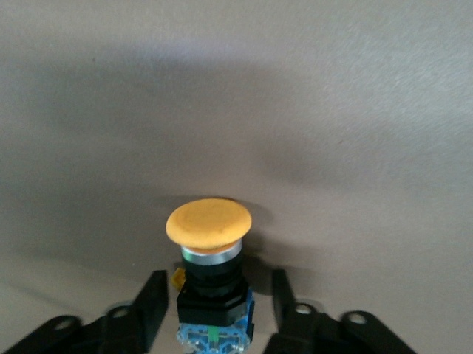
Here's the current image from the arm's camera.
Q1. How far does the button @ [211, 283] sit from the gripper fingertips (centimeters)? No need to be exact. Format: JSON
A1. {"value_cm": 4}

